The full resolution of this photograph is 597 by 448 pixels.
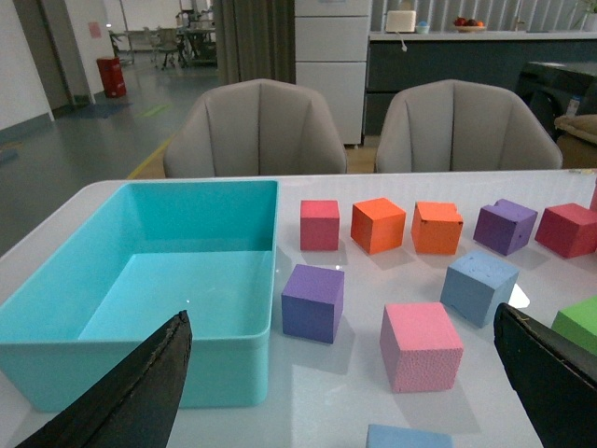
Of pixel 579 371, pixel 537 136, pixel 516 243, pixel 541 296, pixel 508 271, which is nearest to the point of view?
pixel 579 371

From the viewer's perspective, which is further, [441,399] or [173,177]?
[173,177]

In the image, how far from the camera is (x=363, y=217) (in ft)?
1.835

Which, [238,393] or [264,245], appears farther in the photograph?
[264,245]

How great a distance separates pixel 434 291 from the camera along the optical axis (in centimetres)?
49.7

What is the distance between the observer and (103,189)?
0.782 metres

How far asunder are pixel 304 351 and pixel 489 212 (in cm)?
35.8

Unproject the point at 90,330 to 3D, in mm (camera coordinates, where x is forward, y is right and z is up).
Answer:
(435, -244, -119)

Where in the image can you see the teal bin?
(138, 338)

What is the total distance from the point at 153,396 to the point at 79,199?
0.787 metres

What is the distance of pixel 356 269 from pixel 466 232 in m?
0.220

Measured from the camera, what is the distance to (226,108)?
3.318 feet

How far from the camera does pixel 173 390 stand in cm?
8.7

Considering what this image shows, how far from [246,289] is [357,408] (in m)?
0.216

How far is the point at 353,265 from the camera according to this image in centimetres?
54.9

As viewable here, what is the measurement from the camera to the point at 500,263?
1.449 ft

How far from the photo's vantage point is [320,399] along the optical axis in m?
0.359

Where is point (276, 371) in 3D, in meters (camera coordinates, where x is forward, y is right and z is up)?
(0.388, -0.023, -0.148)
